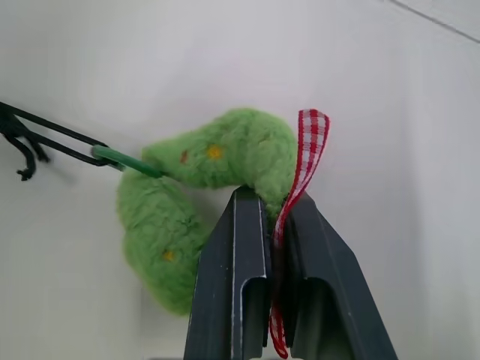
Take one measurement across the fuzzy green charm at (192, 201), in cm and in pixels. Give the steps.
Actual size ≈ 6.0 cm
Edge pixels: (132, 267), (271, 115)
Size in pixels = √((271 − 132)² + (267 − 115)²) = 206 px
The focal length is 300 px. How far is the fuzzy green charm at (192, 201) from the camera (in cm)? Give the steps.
Depth = focal length × actual size / size in pixels = 300 × 6.0 / 206 = 8.7 cm
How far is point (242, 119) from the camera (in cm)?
9.1
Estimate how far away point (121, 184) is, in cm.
9.4
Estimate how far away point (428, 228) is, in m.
0.134
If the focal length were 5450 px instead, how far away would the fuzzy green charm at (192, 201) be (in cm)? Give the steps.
Depth = focal length × actual size / size in pixels = 5450 × 6.0 / 206 = 158.7 cm
